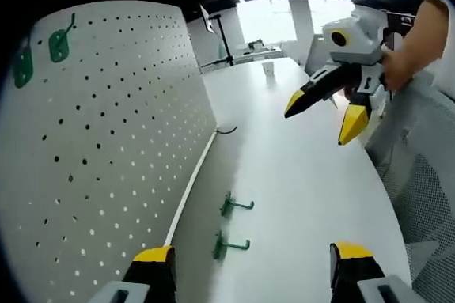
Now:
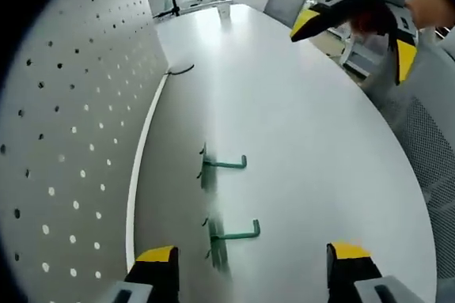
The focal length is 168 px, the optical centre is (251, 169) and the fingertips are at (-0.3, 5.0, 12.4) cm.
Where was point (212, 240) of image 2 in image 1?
[218, 246]
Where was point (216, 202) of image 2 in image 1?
[228, 227]
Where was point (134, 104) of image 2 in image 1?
[179, 153]
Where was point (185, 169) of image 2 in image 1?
[213, 205]
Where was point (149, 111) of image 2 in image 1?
[196, 166]
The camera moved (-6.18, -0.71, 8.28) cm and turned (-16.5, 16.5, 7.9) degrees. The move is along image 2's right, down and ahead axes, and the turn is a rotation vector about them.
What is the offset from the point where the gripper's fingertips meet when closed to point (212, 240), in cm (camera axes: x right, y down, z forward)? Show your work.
In image 1: (218, 246)
Lens distortion: too large to triangulate
Estimated depth ~ 12.8 cm
Right of the camera ~ -3.2 cm
Down from the camera ~ 5.9 cm
Offset = (right, down, depth) - fingertips = (-3.2, 5.9, 12.8) - (-0.3, 5.0, 12.4) = (-2.9, 0.9, 0.4) cm
Between the fingers? maybe
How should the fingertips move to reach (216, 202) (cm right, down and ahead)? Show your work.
In image 1: (228, 227)
Lens distortion: small
Without the rotation = (228, 227) rotated by (16.5, -16.5, -7.9) degrees = (183, 185)
Parallax in x = 183 - 216 = -33 px
Pixels from centre = 183 - 251 = -68 px
Depth = (focal length * move right - pixels from centre * move ahead) / parallax = (168 * (-6.18) - (-68) * 8.28) / (-33) = (-1038.24 - (-563.04)) / (-33) = -475.2 / (-33) = 14.4 cm
Right of the camera = (x - centre x) * depth / focal length = (216 - 251) * 14.4 / 168 = -3.0 cm
Down from the camera = (y - centre y) * depth / focal length = (202 - 169) * 14.4 / 168 = 2.8 cm
Offset = (right, down, depth) - fingertips = (-3.0, 2.8, 14.4) - (-0.3, 5.0, 12.4) = (-2.7, -2.2, 2.0) cm
Between the fingers? no
